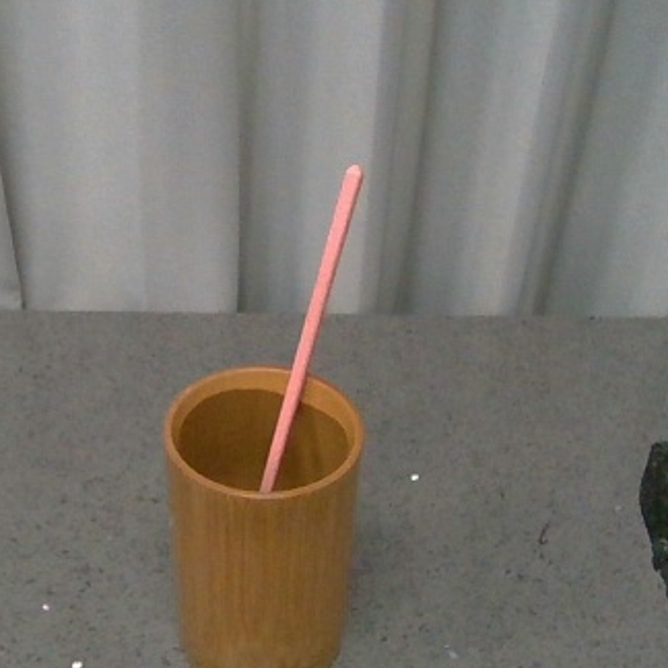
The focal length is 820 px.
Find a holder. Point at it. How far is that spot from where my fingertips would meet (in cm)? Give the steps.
Where the fingertips would meet: pixel (285, 464), depth ≈ 10.0 cm
Holder: pixel (266, 559), depth ≈ 32.4 cm
Ahead = object depth - fingertip depth = 32.4 - 10.0 = 22.4 cm
Right of the fingertips ≈ 1.0 cm
Down from the fingertips ≈ 8.8 cm
Distance = √(ahead² + right² + down²) = √(22.4² + 1.0² + 8.8²) = 24.1 cm
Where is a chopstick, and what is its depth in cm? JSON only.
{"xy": [312, 318], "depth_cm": 36.0}
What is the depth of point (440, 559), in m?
0.440
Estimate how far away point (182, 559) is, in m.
0.352
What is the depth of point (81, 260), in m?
0.648
